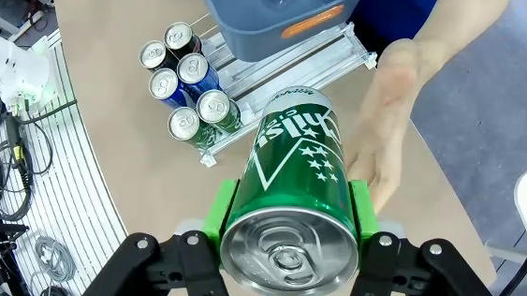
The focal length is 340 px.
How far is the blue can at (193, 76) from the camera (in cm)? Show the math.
Actual size ~ 5.3 cm
Opposite edges: (183, 82), (212, 67)
Size in the image = sqrt((212 - 183)**2 + (82 - 67)**2) = 33 px
Distance from the camera = focal length * actual size / size in the image = 340 * 5.3 / 33 = 54.6 cm
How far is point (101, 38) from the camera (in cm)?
71.3
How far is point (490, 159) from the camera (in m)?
1.435
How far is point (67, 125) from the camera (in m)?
0.809
